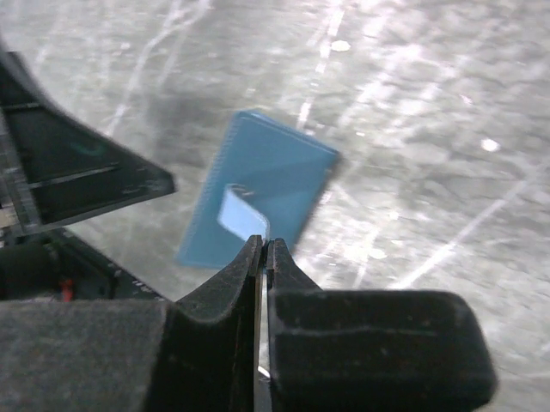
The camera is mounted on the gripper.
Q: The surface at (242,72) — depth? In centimeters, please. A rough figure will do. Say it as you would aloud.
A: twenty-six centimetres
Q: Which of these is closer to the viewer: the surface at (361,117) or the surface at (82,338)?
A: the surface at (82,338)
Q: What is the direct line distance between the surface at (361,117) and the surface at (534,333)? In centimeters, please. A rough figure will do. Say it as you would aloud.
A: seventeen centimetres
Q: What's nearer the camera in this picture, the surface at (492,115) or the surface at (339,30)?
A: the surface at (492,115)
Q: How far off is the surface at (242,72) from the surface at (339,30)? In centimeters, please. A rough figure will do. Say it as you would aloud.
A: eight centimetres
Q: Say the depth of the surface at (534,333). In centimeters, please. A rough figure will do. Say it as you would aloud.
A: twenty centimetres
Q: What is the true 3D distance from the surface at (492,115) to the surface at (82,338)? In centimeters, please. A rough figure will do. Say it as you would aloud.
A: twenty-two centimetres
